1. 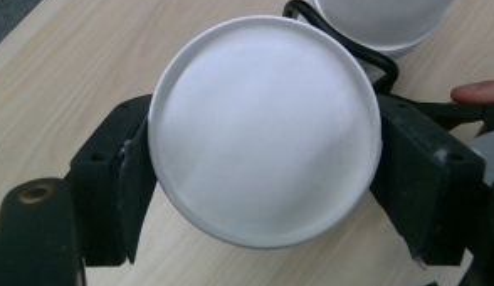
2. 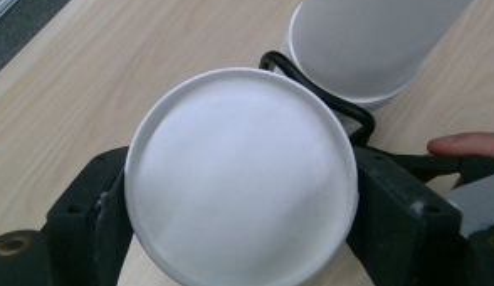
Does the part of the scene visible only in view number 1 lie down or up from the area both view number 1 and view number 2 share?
down
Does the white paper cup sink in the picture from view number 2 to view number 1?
no
